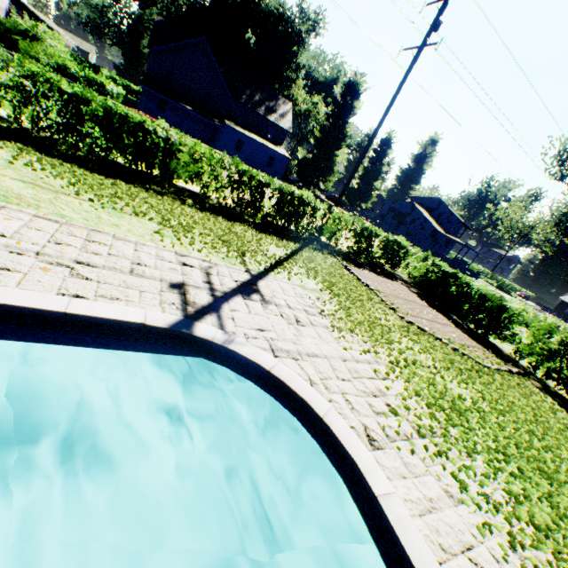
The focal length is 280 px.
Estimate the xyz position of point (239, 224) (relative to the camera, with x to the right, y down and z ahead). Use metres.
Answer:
(-1.59, -2.13, 10.09)

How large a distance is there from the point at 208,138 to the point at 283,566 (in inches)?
1830

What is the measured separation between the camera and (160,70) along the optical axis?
35750mm

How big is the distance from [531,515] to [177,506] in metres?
5.20

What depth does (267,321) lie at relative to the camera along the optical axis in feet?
16.9

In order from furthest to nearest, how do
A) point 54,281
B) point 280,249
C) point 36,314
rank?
point 280,249 → point 54,281 → point 36,314

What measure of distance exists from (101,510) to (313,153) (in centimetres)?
4060

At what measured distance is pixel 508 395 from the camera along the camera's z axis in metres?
7.39

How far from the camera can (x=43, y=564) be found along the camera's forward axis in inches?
141

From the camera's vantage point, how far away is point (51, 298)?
10.8 ft

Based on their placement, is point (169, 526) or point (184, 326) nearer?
point (184, 326)

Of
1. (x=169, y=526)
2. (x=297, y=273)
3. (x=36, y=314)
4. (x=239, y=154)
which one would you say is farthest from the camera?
(x=239, y=154)

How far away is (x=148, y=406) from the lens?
445cm

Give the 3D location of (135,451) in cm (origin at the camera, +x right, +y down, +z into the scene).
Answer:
(-255, 287, 487)

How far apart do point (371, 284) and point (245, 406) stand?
27.6 ft

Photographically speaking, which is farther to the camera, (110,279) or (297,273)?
(297,273)

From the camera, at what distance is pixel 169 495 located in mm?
4820

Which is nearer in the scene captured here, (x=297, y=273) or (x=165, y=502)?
(x=165, y=502)

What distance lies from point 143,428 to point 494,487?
5.30 metres

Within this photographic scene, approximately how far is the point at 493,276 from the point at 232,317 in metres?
91.7

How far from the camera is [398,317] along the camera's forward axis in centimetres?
904

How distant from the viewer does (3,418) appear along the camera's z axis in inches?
146

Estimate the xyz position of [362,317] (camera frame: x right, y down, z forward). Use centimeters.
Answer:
(204, 86, 738)
